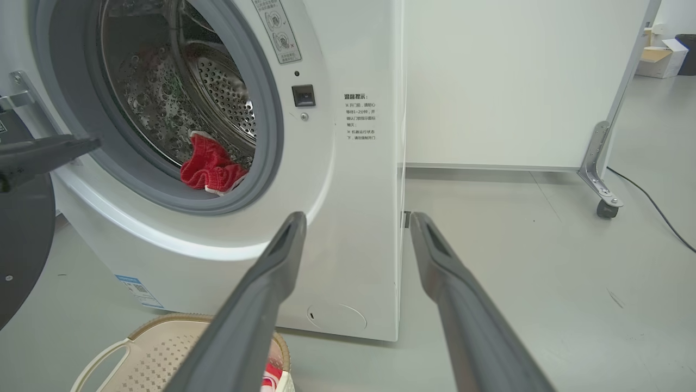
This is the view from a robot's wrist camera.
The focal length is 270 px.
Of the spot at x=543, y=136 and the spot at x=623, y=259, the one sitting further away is the spot at x=543, y=136.
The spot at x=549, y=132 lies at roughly 79.9 cm from the camera.
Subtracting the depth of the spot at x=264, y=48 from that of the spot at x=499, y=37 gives 43.7 cm.
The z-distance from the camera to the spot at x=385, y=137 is 26.9 cm.
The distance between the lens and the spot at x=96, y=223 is 44.4 cm.
